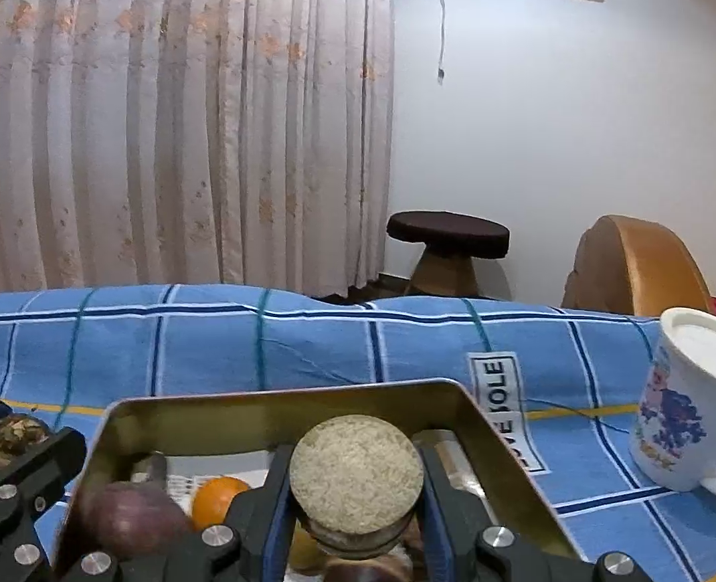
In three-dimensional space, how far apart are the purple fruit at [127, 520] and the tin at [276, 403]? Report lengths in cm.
10.6 centimetres

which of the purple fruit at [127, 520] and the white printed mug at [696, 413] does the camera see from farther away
the white printed mug

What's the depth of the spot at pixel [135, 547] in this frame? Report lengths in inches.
4.5 inches

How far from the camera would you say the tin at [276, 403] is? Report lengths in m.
0.212 metres

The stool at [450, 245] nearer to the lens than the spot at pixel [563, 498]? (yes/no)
no

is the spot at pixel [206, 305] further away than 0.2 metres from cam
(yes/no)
yes

